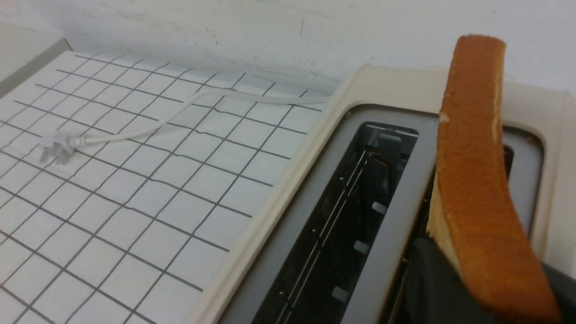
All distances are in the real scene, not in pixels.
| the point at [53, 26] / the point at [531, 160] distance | 80.3 cm. |
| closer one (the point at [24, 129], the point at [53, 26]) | The point at [24, 129]. |
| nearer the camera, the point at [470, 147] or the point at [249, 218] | The point at [470, 147]. |
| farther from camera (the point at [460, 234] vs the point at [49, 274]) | The point at [49, 274]. |
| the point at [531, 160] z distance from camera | 16.1 cm. |
